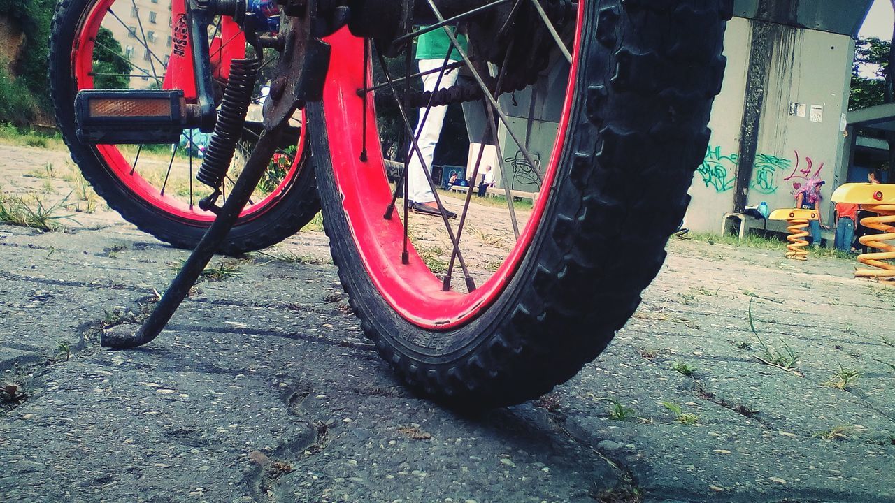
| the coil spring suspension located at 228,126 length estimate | 16.0 cm. |
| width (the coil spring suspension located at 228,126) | 2.7 cm. |
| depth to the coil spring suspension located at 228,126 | 108.4 cm. |
